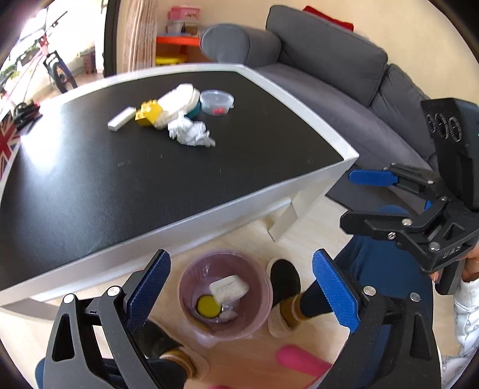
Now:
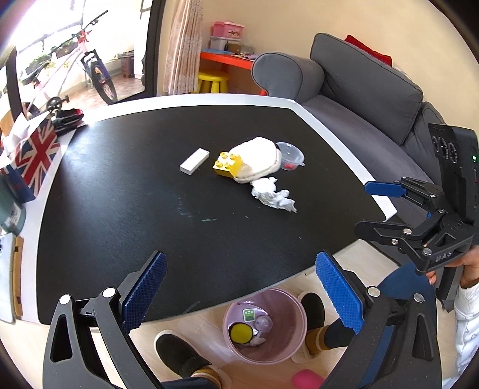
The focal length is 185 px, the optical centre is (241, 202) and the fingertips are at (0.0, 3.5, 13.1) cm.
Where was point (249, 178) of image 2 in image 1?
[166, 121]
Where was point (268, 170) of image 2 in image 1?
[183, 109]
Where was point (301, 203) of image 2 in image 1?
[226, 141]
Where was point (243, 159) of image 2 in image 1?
[162, 107]
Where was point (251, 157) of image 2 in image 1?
[170, 103]
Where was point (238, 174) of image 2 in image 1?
[156, 120]
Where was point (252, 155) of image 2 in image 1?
[171, 101]
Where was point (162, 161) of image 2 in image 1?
[97, 127]
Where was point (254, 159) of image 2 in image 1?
[172, 104]
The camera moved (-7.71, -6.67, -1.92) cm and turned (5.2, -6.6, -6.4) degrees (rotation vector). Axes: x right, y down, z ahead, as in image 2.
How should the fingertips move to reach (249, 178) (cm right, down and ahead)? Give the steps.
Match in image 1: (166, 121)
Lens distortion: too large to triangulate
Depth by eye ≈ 26.4 cm
Right of the camera ≈ 1.0 cm
Down from the camera ≈ -3.5 cm
Offset = (right, down, depth) - fingertips = (1.0, -3.5, 26.4) - (0.0, 3.5, 13.1) = (1.0, -7.0, 13.3) cm
Would the fingertips close on that exact spot? no
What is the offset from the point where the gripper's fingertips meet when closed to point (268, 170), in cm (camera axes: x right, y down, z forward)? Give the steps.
Match in image 1: (183, 109)
Lens distortion: too large to triangulate
Depth by eye ≈ 25.6 cm
Right of the camera ≈ 3.8 cm
Down from the camera ≈ -4.6 cm
Offset = (right, down, depth) - fingertips = (3.8, -4.6, 25.6) - (0.0, 3.5, 13.1) = (3.8, -8.1, 12.5) cm
Would the fingertips close on that exact spot? no
